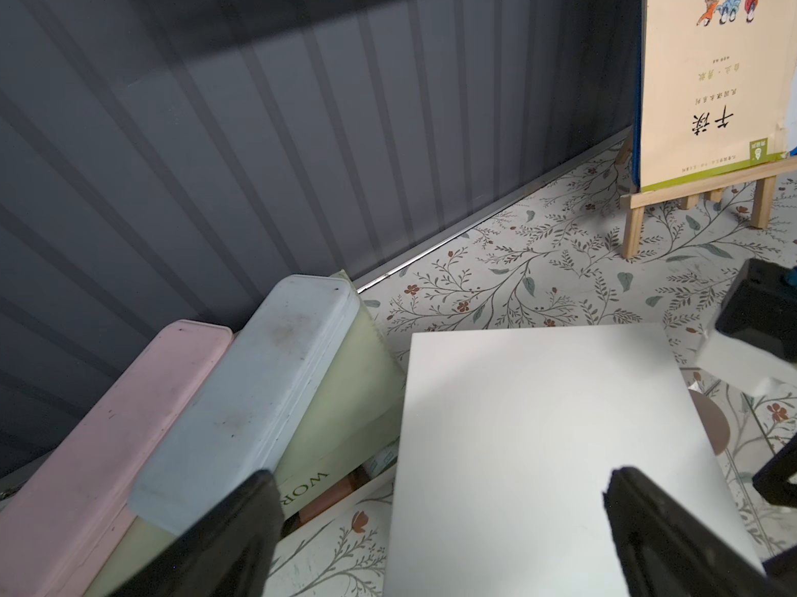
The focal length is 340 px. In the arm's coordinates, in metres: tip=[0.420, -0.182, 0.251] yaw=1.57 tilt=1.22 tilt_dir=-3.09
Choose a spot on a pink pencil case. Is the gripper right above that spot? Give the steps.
Pink pencil case: pixel (45, 547)
Spot straight below the gripper: (472, 545)
Gap right in the image ≈ -0.270 m
Gap up in the image ≈ 0.009 m
Image right, in the arm's axes = (cos(yaw), sin(yaw)) = (cos(1.57), sin(1.57)) = (0.001, 1.000)
Image up, in the arm's axes = (-sin(yaw), cos(yaw)) = (-1.000, 0.001)
Move = gap right * image right + gap up * image up = -0.270 * (0.001, 1.000) + 0.009 * (-1.000, 0.001) = (-0.009, -0.270) m
New position = tip + move = (0.420, -0.182) + (-0.009, -0.270) = (0.411, -0.452) m
Distance to move = sqrt((-0.009)^2 + (-0.270)^2) = 0.270 m
Lined up (within 0.02 m)? 0.270 >= 0.02, so no
